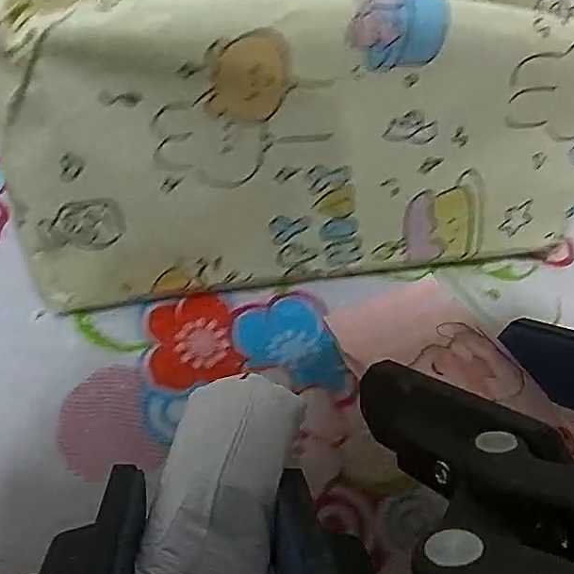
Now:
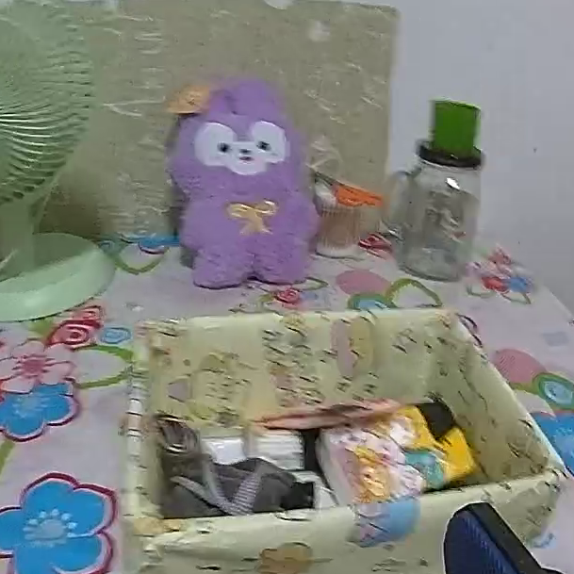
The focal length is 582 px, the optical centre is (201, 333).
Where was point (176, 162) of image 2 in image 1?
out of view
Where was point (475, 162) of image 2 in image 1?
out of view
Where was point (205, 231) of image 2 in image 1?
out of view
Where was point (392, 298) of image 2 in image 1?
hidden
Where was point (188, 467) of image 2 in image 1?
hidden
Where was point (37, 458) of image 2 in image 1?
out of view
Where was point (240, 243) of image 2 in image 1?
out of view
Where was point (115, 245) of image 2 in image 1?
out of view
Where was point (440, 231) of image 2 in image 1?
out of view
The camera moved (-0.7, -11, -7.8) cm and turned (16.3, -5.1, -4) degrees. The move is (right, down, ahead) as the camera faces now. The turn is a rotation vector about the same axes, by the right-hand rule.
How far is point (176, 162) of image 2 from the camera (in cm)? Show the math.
In image 1: out of view, so can't triangulate
Depth by eye: about 57.6 cm
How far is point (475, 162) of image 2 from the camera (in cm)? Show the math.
In image 1: out of view, so can't triangulate
Depth by eye: about 52.0 cm
